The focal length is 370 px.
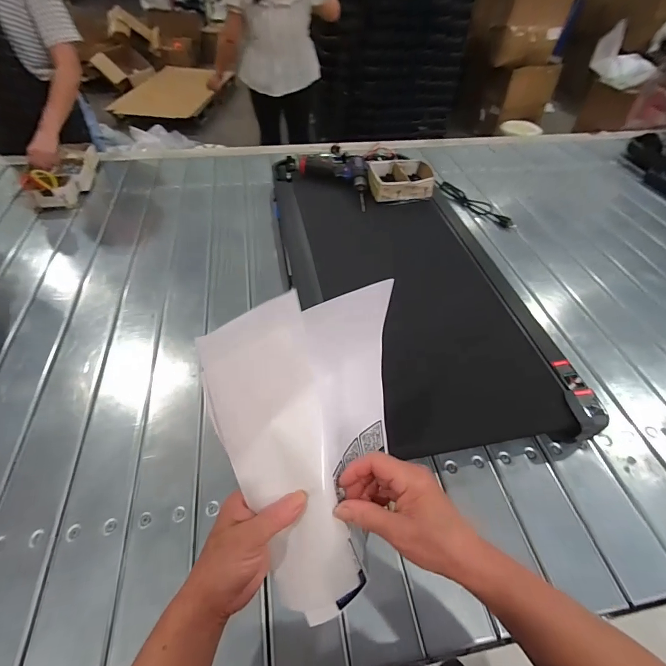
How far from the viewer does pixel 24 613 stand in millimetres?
493

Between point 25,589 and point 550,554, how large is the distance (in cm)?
75.4

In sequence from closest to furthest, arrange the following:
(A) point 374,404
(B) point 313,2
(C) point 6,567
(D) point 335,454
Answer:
(D) point 335,454, (A) point 374,404, (C) point 6,567, (B) point 313,2

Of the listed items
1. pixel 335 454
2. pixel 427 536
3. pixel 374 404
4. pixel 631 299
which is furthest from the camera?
pixel 631 299

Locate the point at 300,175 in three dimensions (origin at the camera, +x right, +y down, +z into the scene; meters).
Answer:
(-0.103, -0.498, 1.176)

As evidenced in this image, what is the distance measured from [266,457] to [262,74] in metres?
2.295

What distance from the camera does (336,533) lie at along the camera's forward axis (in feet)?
1.010

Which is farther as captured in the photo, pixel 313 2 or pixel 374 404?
pixel 313 2

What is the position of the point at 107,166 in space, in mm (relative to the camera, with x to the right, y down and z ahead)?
(-902, -664, 1481)

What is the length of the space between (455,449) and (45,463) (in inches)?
28.30

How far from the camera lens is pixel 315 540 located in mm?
306

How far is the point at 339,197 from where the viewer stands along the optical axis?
1.101 metres

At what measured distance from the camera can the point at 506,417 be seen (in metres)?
0.662

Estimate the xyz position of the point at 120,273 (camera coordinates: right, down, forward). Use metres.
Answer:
(-0.554, -0.155, 0.967)

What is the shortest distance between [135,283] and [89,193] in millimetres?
571

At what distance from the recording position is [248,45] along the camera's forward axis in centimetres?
195.2

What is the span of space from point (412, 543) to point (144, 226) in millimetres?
1146

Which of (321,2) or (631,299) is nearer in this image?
(631,299)

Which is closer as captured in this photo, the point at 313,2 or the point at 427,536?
the point at 427,536

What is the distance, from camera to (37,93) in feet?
4.047

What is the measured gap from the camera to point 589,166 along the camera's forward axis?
1.582 m

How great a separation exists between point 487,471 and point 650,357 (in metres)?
0.521

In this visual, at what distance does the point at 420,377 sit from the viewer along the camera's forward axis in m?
0.735
